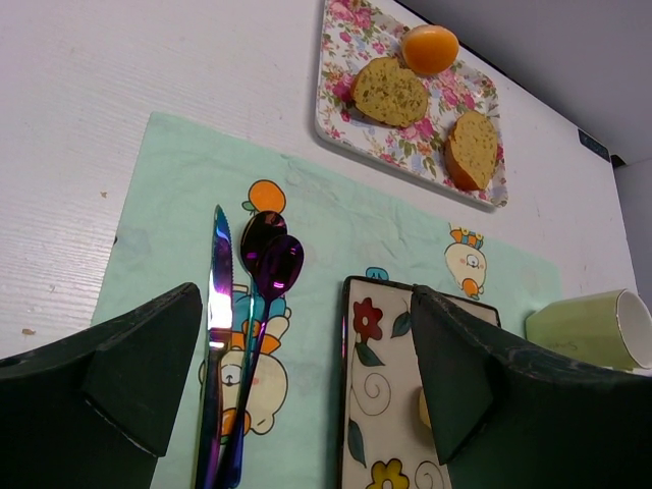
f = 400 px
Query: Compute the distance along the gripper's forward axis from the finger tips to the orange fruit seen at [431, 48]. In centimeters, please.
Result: 41.1 centimeters.
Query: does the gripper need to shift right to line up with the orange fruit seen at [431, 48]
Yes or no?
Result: Yes.
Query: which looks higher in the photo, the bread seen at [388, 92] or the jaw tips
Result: The bread seen at [388, 92].
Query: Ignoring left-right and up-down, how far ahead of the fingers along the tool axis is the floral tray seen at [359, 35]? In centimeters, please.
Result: 41.9 centimeters.
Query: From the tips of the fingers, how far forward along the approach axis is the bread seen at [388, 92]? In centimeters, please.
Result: 31.9 centimeters.
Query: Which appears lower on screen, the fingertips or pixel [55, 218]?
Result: The fingertips.
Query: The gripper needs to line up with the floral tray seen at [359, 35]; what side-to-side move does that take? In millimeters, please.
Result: 51 millimeters right.
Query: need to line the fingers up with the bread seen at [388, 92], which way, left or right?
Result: Right.
